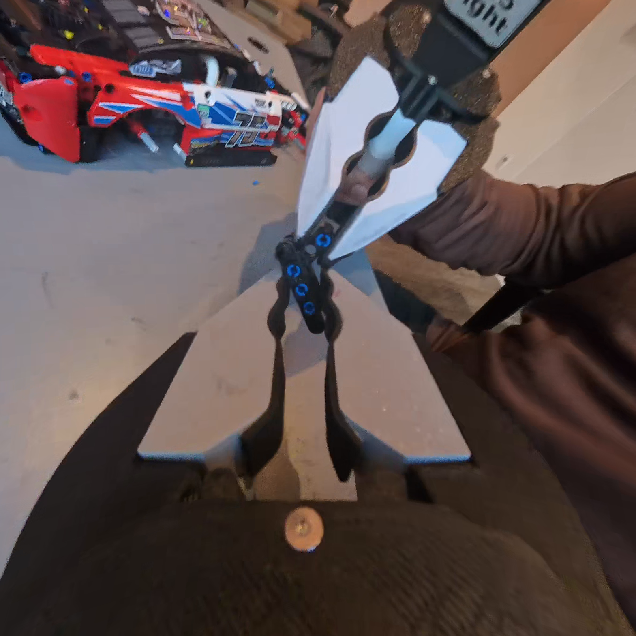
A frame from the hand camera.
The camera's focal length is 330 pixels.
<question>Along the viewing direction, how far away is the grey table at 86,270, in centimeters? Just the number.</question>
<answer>15.9</answer>
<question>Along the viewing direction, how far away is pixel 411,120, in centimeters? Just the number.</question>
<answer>17.5</answer>
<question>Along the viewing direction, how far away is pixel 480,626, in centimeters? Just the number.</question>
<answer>4.4</answer>
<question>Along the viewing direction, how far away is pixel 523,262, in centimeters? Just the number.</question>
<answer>37.7</answer>
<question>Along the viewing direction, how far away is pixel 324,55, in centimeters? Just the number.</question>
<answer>100.0</answer>
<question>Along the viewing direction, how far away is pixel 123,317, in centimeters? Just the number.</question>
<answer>15.7</answer>
